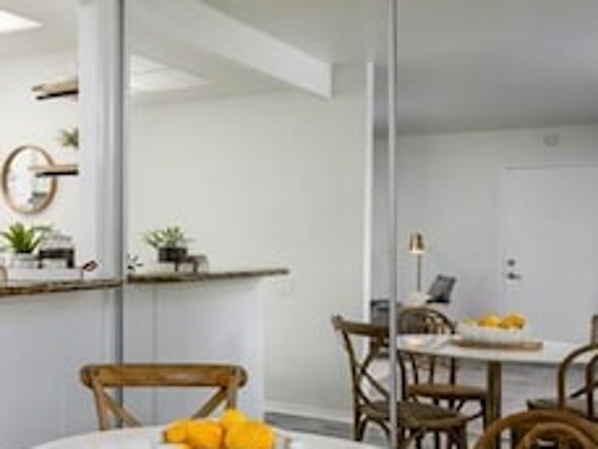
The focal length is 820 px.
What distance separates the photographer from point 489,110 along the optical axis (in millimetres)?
3429

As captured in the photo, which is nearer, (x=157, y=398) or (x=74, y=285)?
(x=74, y=285)

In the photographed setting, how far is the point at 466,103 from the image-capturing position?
3.40 meters

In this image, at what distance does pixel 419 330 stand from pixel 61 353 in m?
1.32

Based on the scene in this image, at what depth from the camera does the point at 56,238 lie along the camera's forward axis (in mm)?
3381

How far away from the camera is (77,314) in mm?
3169

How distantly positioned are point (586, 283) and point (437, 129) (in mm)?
726

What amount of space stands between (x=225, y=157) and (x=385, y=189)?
2.30ft

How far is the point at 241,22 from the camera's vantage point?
3495 mm

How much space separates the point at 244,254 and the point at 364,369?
0.66 metres

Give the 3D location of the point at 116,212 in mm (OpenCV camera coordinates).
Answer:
(-787, -52, 3485)

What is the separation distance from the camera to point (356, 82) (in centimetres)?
328

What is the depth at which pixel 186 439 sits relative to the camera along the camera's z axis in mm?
1639

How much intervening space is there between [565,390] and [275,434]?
154 centimetres

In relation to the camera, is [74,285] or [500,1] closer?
[74,285]

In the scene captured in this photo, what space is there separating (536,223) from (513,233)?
9 cm

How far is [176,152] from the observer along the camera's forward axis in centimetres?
352

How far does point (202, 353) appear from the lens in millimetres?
3512

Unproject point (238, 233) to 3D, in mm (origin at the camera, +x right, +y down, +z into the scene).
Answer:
(-262, 37, 3468)

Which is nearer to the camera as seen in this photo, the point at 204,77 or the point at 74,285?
the point at 74,285

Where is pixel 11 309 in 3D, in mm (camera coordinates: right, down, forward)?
(-1022, 307, 2812)
